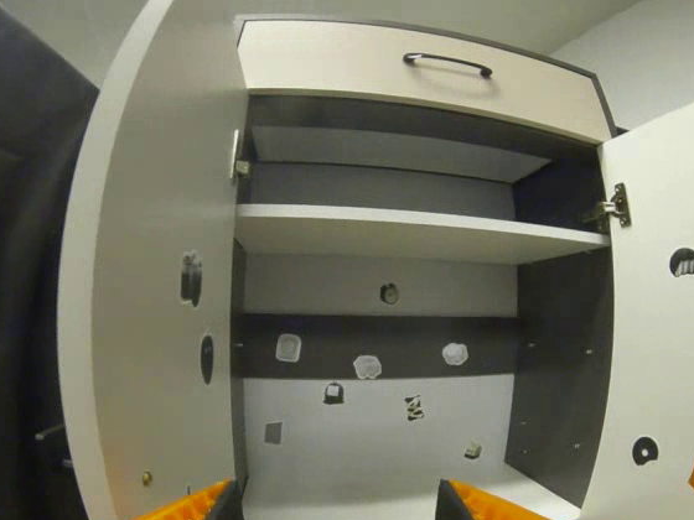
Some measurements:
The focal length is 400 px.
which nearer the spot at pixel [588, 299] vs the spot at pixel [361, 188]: The spot at pixel [588, 299]
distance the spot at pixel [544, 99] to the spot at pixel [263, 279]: 20 inches
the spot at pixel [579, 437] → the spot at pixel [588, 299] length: 9 inches
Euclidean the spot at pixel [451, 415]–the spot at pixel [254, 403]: 13 inches
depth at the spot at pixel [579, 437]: 18 inches
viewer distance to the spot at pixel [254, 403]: 23 inches
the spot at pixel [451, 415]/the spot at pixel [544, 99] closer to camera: The spot at pixel [544, 99]
